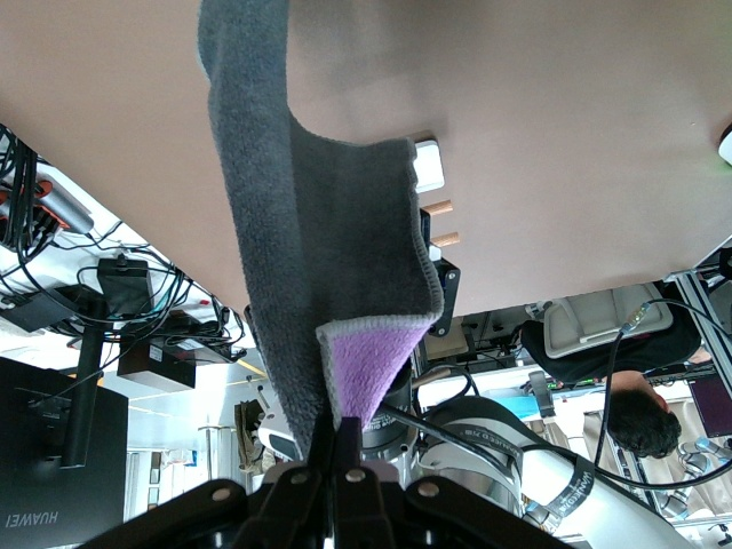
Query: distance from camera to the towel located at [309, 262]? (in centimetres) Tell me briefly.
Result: About 19 centimeters from the camera.
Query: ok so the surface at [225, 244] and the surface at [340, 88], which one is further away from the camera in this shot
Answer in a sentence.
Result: The surface at [225, 244] sits farther back.
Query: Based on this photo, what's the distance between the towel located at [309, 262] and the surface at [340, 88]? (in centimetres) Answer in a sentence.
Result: It's about 39 centimeters.
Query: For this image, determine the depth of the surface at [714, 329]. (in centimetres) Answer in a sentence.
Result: I'd estimate 113 centimeters.
